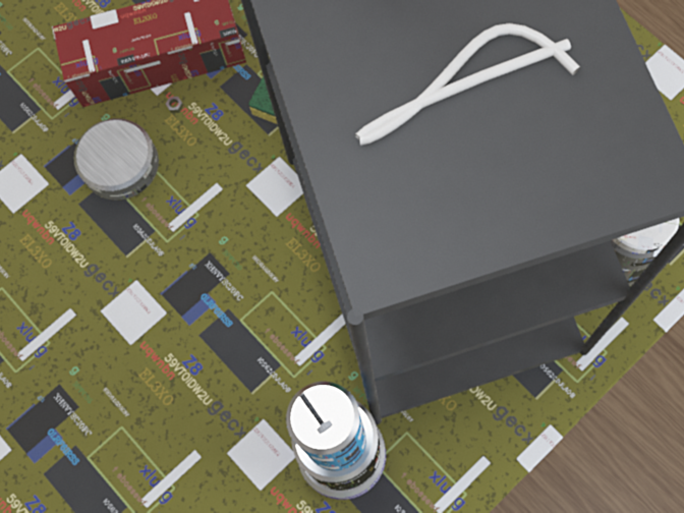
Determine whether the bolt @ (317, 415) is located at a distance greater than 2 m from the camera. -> No
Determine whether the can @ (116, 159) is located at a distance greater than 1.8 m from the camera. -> No
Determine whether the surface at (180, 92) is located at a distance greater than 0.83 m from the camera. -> Yes
